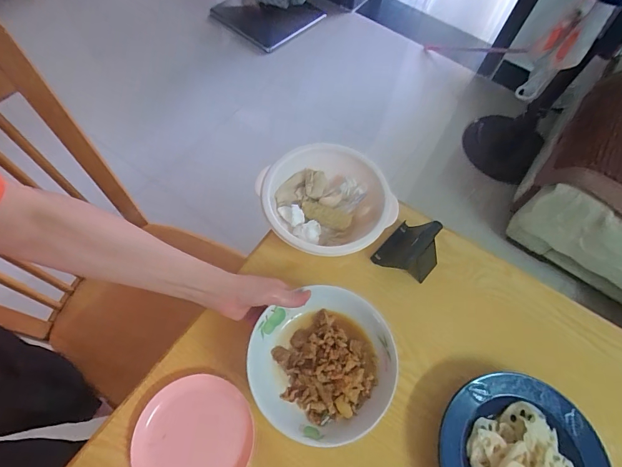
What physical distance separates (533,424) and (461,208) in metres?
1.519

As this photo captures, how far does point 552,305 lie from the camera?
56.7 centimetres

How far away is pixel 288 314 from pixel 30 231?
11.50 inches

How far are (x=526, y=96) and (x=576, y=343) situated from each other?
120.2 cm

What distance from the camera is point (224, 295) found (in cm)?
43.4

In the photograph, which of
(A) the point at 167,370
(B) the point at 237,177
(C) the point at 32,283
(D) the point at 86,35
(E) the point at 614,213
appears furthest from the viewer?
(B) the point at 237,177

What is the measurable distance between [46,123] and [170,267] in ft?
1.557

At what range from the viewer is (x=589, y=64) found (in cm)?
122.5

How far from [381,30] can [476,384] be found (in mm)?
2194

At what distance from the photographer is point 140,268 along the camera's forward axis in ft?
1.289

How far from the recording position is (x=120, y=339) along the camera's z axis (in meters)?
0.908

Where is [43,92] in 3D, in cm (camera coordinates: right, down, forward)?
(-47.2, -24.9, 62.2)

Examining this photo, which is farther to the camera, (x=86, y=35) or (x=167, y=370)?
(x=86, y=35)

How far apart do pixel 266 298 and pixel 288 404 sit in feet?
0.429

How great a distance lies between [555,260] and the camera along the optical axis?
1.308 m

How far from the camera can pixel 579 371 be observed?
20.94 inches

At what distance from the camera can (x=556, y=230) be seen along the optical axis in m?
1.175

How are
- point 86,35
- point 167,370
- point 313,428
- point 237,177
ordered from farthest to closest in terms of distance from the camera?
point 237,177 > point 86,35 > point 167,370 > point 313,428

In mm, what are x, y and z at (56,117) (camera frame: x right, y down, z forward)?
(-473, -215, 656)

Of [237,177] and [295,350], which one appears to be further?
[237,177]

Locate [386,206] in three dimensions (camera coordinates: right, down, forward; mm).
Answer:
(122, -44, 569)

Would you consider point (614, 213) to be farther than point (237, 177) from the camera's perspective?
No

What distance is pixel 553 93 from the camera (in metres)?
1.390
